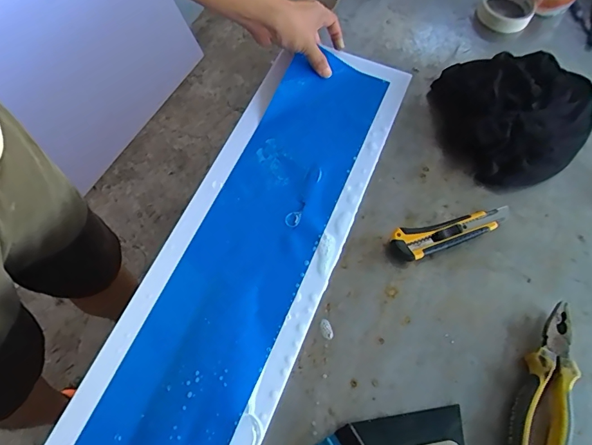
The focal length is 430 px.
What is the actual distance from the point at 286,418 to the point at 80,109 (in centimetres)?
135.7

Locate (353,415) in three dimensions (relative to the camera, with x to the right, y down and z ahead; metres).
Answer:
(0.062, 0.206, 0.450)

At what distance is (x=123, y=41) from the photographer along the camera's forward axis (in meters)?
1.509

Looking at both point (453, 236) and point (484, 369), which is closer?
point (484, 369)

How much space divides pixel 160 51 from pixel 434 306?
140.0 centimetres

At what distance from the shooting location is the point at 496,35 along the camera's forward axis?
2.308 ft

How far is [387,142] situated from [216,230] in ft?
0.877

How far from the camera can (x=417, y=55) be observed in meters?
0.677

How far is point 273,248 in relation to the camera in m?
0.527

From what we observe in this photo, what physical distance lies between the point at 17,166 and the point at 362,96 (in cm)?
45.6

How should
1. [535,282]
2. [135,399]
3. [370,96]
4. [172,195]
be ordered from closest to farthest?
[135,399] → [535,282] → [370,96] → [172,195]

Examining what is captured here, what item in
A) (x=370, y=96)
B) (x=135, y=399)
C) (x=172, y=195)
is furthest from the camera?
(x=172, y=195)

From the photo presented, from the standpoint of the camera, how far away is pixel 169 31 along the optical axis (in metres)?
1.535

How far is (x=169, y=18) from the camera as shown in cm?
153.0

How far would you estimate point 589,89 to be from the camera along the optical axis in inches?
24.56

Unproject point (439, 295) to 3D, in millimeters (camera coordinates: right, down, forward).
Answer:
(174, 89, 516)

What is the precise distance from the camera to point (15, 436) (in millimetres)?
1076

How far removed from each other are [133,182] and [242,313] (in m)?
1.060

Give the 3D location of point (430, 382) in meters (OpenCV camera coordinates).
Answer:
(0.149, 0.178, 0.470)

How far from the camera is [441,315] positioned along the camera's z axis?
0.505 metres

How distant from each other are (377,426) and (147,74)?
1.438m

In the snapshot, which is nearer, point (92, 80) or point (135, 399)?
point (135, 399)

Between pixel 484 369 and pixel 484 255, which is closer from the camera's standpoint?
pixel 484 369
